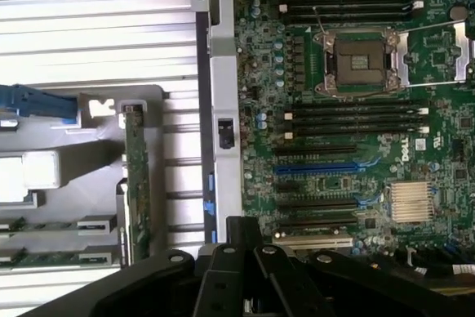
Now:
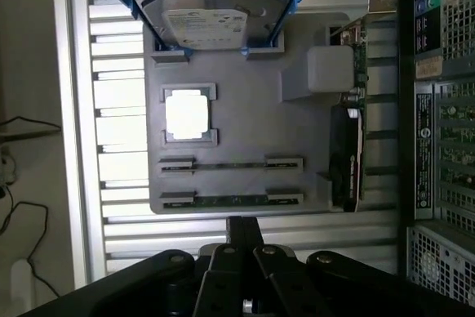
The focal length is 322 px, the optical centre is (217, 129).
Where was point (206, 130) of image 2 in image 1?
[27, 194]
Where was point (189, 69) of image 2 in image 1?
[14, 138]
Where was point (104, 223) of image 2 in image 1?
out of view
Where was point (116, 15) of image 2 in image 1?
out of view
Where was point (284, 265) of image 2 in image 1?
on the gripper
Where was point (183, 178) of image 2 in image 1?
[10, 237]
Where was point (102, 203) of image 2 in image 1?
out of view
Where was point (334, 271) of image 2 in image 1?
on the gripper
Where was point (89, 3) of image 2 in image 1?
out of view
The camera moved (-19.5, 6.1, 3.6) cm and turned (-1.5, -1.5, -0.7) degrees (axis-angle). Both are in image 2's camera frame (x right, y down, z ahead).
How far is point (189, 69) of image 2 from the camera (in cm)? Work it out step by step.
Match in image 1: (14, 138)
Lens distortion: small
Without the rotation = (14, 138) rotated by (1.5, 1.5, 0.7) degrees = (26, 127)
Parallax in x = 26 - 189 = -163 px
Pixels from centre = 26 - 217 = -191 px
Depth = (focal length * move right - pixels from centre * move ahead) / parallax = (322 * (-19.5) - (-191) * 3.6) / (-163) = (-6279 - (-687.6)) / (-163) = -5591.4 / (-163) = 34.3 cm
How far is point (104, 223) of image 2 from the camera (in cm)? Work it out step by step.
Match in image 1: out of view, so can't triangulate
Estimated depth ≈ 35.5 cm
